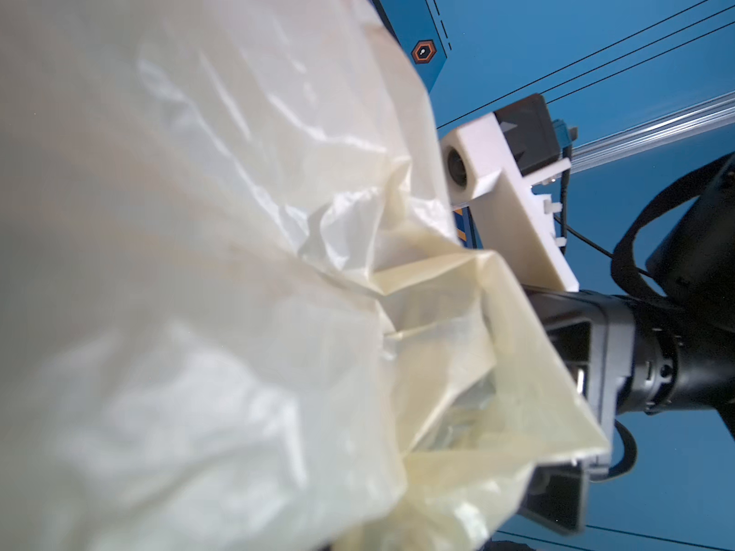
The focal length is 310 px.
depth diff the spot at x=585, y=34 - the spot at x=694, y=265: 44.9 cm
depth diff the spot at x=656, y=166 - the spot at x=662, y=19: 19.8 cm
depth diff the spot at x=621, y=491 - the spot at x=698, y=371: 50.1 cm
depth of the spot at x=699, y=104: 73.9 cm
